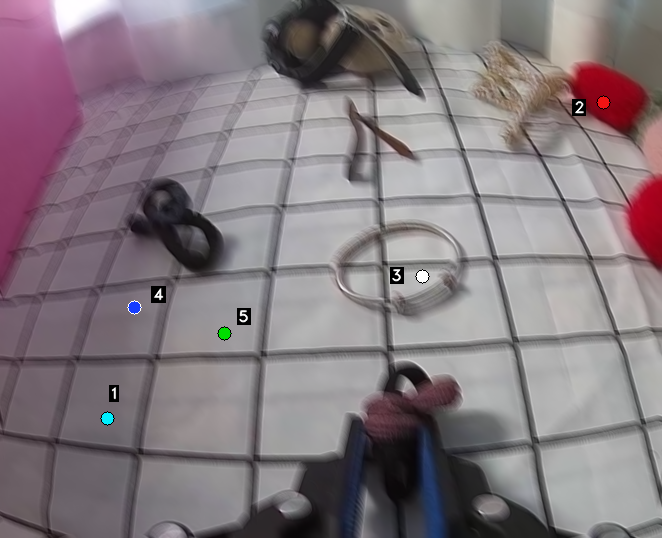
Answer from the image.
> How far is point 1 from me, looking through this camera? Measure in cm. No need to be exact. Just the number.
14
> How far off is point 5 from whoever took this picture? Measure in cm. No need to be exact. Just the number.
15
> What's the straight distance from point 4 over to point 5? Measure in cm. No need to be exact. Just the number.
5
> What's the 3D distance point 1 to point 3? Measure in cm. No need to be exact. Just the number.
14
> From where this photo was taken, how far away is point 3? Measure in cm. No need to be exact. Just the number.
16
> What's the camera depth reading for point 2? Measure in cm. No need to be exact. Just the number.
22
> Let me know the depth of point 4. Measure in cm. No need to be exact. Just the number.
17
